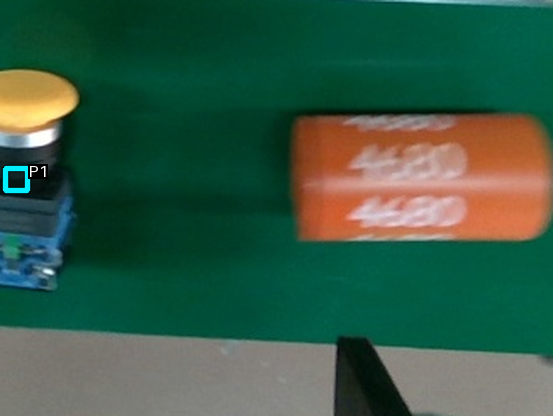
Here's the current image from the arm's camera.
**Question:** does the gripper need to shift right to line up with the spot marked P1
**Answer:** nope

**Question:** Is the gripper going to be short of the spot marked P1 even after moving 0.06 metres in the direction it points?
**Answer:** yep

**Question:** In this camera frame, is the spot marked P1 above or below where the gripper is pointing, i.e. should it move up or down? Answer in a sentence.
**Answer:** In image space, the end effector points at the spot marked P1 after moving up.

